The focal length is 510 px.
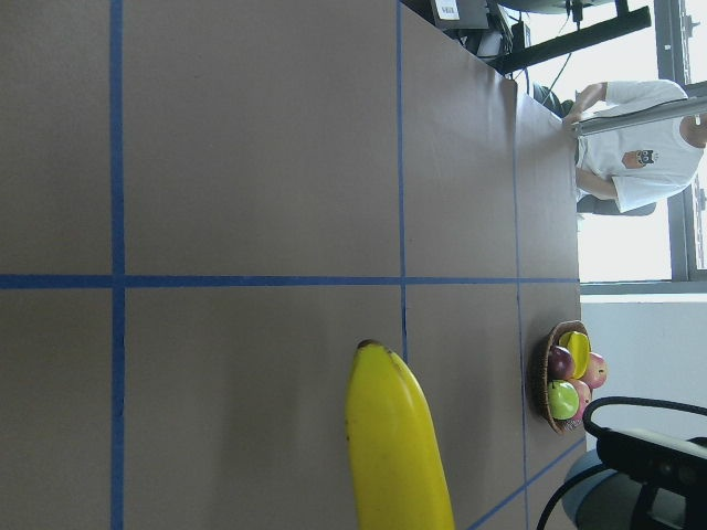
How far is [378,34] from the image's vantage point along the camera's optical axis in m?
0.68

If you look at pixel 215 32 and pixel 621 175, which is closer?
pixel 215 32

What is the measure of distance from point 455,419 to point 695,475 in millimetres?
529

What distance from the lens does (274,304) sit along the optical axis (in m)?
0.52

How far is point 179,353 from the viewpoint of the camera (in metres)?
0.44

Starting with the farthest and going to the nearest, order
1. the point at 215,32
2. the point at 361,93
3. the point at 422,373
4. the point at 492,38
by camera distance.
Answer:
the point at 492,38 → the point at 422,373 → the point at 361,93 → the point at 215,32

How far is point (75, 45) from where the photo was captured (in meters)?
0.38

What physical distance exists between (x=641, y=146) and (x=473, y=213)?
1.59m

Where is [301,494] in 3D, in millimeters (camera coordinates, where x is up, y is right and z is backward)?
(-239, -55, -539)

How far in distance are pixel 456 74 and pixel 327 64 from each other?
0.33 metres

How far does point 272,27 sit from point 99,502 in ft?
1.53

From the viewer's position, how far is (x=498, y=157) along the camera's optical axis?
95.8 cm

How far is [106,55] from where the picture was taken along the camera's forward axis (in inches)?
15.78

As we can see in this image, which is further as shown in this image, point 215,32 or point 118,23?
point 215,32

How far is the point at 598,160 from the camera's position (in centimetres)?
213.5

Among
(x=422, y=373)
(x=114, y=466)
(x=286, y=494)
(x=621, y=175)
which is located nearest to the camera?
(x=114, y=466)

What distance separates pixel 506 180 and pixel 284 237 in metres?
0.59

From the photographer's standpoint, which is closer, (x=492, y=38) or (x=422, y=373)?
(x=422, y=373)

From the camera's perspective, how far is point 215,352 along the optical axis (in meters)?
0.47

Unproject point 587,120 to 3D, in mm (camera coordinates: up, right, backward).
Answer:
(378, 603, -1324)

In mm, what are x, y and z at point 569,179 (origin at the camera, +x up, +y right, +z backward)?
(219, 537, -1277)

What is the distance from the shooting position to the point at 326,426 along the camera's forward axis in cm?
57.3

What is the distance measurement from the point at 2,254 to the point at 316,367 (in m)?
0.32
